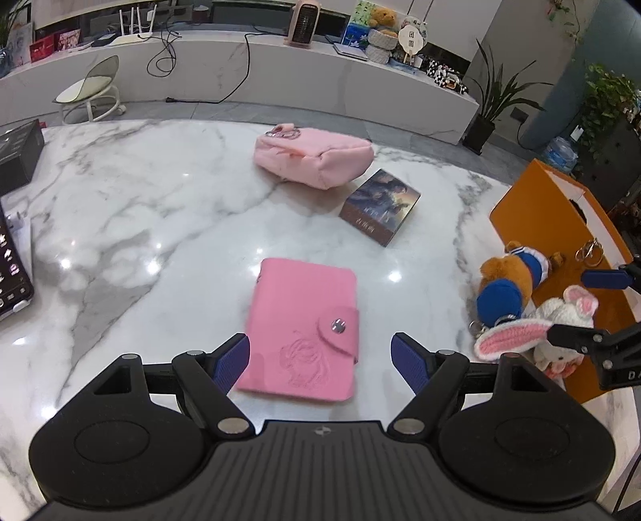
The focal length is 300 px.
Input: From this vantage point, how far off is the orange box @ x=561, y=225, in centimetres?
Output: Roughly 27 cm from the viewpoint.
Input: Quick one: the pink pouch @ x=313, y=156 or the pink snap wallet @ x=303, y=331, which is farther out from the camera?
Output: the pink pouch
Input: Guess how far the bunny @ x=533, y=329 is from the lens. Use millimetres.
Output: 196 mm, roughly.
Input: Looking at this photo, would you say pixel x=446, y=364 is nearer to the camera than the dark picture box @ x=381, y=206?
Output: Yep
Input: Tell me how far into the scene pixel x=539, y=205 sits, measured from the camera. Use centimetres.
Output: Roughly 30 cm from the viewpoint.
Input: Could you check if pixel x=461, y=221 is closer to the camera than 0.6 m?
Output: Yep
